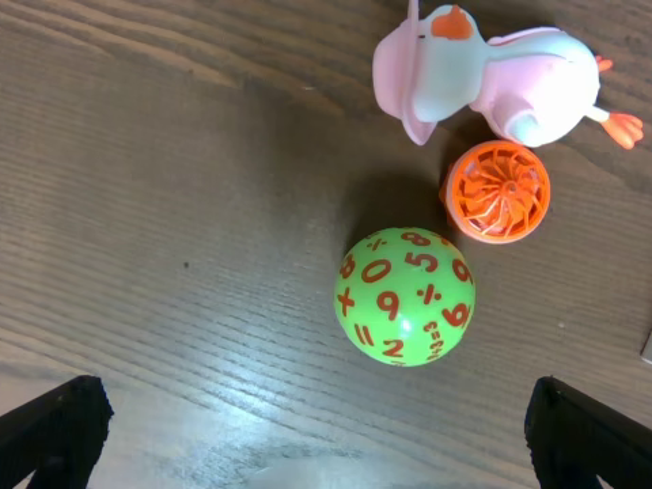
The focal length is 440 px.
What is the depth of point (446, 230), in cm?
24.5
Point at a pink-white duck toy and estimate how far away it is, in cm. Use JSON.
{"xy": [520, 75], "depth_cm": 19.6}
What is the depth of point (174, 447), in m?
0.253
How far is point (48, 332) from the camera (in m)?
0.252
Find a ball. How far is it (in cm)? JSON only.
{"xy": [406, 280], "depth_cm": 18.3}
